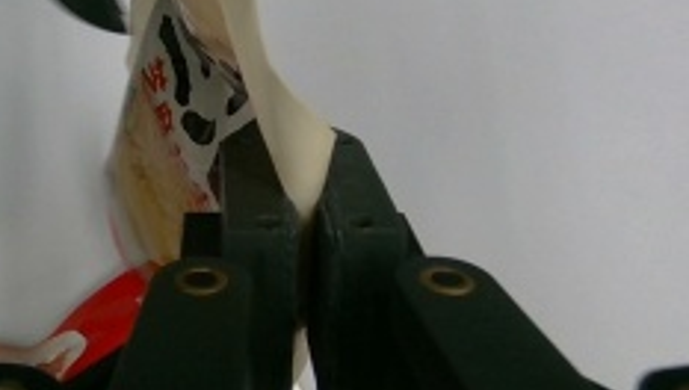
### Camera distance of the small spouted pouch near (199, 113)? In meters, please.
~0.115 m

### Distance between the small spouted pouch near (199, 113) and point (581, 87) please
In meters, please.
~0.279 m

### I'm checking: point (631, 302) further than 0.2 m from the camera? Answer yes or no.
Yes

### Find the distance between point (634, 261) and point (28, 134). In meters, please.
~0.290 m

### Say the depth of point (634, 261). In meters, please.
~0.345 m

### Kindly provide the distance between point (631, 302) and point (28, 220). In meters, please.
~0.281 m

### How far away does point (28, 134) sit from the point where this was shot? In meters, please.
~0.240 m

